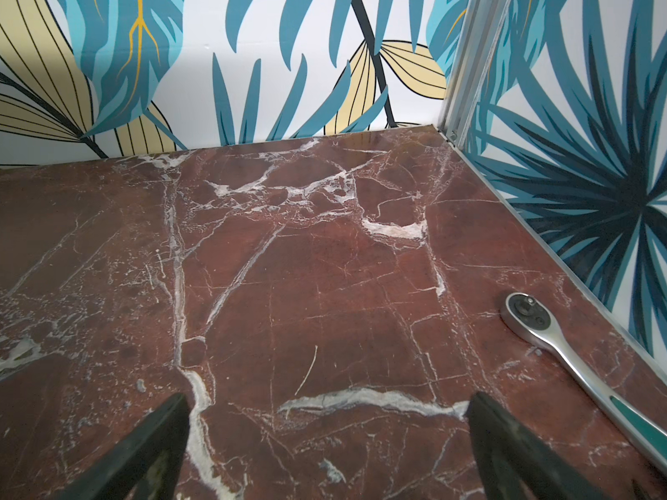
I need to move sideways to line up with the ratchet @ (539, 329), and the move is 0.146 m right.
Moving straight along its axis, the tool tip reaches the level of the ratchet @ (539, 329) after 0.089 m.
